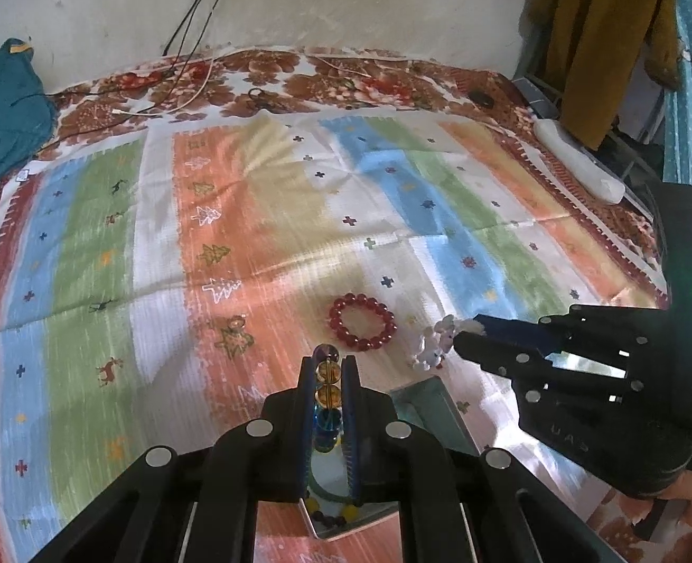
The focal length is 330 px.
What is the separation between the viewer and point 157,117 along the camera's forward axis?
55.8 cm

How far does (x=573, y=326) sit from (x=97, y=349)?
0.401 m

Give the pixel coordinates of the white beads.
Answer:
[432, 347]

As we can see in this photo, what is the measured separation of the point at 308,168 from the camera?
0.511 metres

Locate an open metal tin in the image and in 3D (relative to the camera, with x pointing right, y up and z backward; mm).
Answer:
(432, 405), at (77, -108, -264)

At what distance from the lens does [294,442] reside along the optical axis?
0.072m

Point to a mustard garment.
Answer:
(597,30)

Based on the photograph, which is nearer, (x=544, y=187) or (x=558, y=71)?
(x=544, y=187)

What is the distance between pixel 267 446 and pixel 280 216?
389 mm

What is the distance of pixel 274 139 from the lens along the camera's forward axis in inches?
21.41

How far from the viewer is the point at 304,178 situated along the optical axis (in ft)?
1.614

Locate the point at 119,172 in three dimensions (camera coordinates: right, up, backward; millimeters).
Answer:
(-380, 189, -430)

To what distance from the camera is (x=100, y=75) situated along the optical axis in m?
0.592

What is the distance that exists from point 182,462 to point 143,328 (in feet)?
0.898

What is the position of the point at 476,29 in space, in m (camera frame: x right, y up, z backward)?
(0.506, 0.946, -0.877)

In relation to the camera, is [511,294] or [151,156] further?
[151,156]

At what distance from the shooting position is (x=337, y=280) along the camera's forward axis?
1.259 feet

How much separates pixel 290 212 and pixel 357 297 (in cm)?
16.1

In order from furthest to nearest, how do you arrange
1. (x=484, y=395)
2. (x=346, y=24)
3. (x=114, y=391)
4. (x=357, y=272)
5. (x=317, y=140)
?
(x=346, y=24), (x=317, y=140), (x=357, y=272), (x=484, y=395), (x=114, y=391)

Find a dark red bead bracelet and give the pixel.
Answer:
(363, 322)

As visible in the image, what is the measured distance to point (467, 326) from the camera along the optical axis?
0.189 m
